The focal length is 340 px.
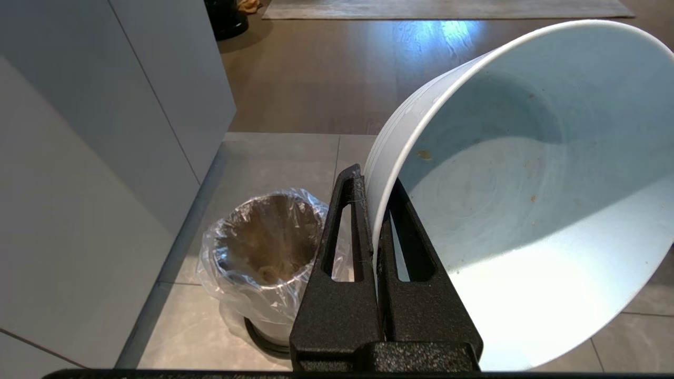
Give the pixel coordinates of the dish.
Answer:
(527,200)

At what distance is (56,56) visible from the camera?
0.486m

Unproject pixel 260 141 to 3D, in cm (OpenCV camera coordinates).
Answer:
(-25.8, -18.4, 116.8)

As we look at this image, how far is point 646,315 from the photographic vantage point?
76.4 cm

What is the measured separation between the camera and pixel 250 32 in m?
1.698

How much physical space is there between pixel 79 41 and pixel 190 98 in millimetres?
323

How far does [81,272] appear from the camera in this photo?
0.549m

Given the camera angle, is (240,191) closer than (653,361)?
No

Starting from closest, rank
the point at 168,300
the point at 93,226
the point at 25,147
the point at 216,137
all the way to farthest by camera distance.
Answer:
the point at 25,147 < the point at 93,226 < the point at 168,300 < the point at 216,137

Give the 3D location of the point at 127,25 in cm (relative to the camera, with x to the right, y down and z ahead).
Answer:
(-37.8, -30.8, 62.0)

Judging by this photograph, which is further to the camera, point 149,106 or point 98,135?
point 149,106

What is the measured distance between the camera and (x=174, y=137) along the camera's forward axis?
787 millimetres

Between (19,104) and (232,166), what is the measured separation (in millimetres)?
651

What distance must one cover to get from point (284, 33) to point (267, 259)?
136.2 centimetres

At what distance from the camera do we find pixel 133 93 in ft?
2.114

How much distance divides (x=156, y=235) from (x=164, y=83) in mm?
325

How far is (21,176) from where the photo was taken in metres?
0.447

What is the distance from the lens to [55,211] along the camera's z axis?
0.497 metres
